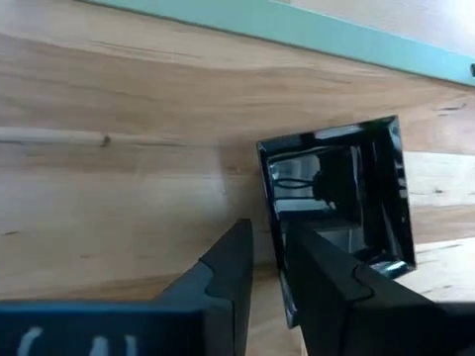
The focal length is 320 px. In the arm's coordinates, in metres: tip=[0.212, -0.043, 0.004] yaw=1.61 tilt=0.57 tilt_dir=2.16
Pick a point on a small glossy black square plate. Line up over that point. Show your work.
Small glossy black square plate: at (336, 193)
Going straight down, the gripper lands at: (256, 230)
Error right in the picture: about 0.023 m
Error up in the picture: about 0.014 m
Picture right, in the arm's axes = (cos(yaw), sin(yaw)) = (cos(1.61), sin(1.61)) = (-0.039, 0.999)
Picture up, in the arm's axes = (-sin(yaw), cos(yaw)) = (-0.999, -0.039)
Move = error right * picture right + error up * picture up = 0.023 * (-0.039, 0.999) + 0.014 * (-0.999, -0.039) = (-0.015, 0.022) m
New position = tip + move = (0.212, -0.043) + (-0.015, 0.022) = (0.197, -0.021) m
Distance to move = sqrt((-0.015)^2 + 0.022^2) = 0.027 m
Lined up to begin with (within 0.02 m)? 0.027 >= 0.02, so no
